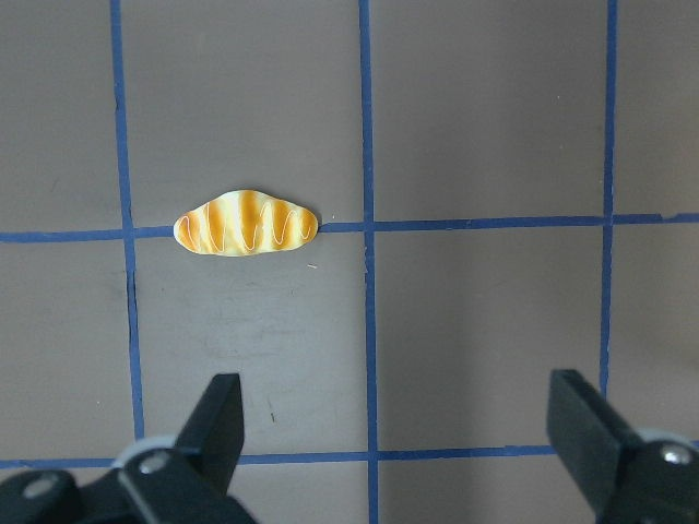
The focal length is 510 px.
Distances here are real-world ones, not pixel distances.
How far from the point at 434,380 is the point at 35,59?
0.500 m

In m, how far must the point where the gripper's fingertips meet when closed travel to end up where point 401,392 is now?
0.377

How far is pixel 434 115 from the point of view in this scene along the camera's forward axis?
49.7 cm

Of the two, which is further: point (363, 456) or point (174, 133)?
point (363, 456)

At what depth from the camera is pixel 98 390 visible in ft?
1.702

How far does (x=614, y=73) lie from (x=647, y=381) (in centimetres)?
31.2

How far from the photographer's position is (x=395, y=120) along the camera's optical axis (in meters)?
0.497

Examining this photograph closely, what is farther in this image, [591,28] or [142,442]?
[142,442]

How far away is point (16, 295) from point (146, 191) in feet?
0.553

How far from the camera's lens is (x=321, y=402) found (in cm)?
52.3

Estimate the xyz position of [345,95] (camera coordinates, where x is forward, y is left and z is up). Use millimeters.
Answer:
(494, 13, 160)

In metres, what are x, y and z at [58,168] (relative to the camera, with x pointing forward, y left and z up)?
(0.497, 0.293, 0.090)

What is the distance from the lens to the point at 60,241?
1.653 feet

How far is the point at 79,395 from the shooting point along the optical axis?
519mm

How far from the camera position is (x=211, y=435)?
114mm

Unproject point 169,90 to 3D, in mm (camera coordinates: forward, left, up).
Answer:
(492, 182, 164)

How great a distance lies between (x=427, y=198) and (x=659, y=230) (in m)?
0.235

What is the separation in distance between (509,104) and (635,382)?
1.022ft

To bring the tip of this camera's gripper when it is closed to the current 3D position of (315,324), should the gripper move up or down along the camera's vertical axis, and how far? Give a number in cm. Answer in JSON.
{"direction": "down", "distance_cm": 2.6}

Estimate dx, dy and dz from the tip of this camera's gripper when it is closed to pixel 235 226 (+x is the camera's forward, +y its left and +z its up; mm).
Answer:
(320, 127, 70)

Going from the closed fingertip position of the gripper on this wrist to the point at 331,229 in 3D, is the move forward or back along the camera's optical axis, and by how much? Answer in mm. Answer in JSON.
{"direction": "forward", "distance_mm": 347}

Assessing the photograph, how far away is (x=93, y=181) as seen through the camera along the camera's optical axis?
499 millimetres

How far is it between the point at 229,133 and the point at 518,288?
1.062 ft

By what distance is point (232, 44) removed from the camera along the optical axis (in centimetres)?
48.8
